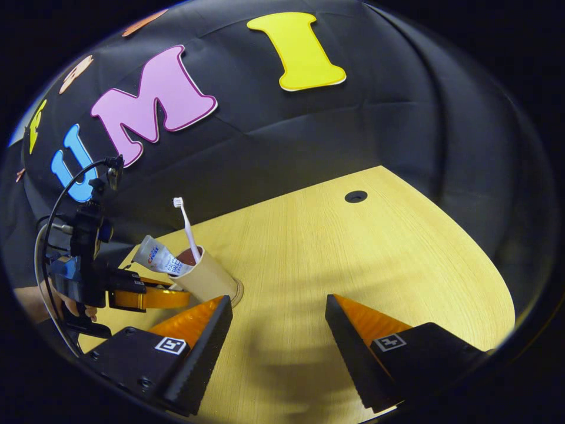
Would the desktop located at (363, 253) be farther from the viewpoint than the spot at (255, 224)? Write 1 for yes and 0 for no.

0

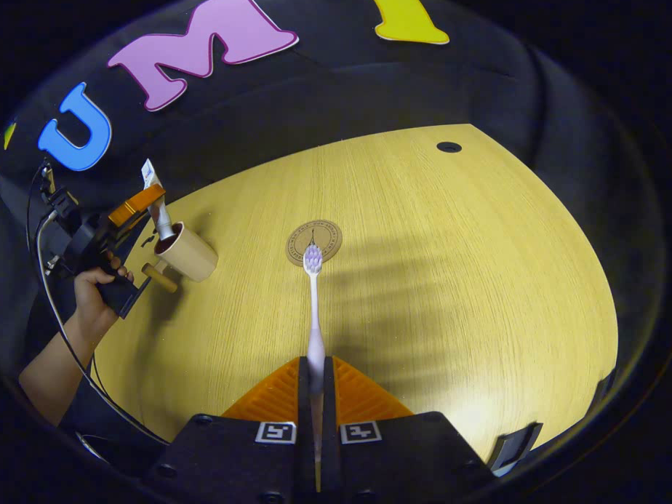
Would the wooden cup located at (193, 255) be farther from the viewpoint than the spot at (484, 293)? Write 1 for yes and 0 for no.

1

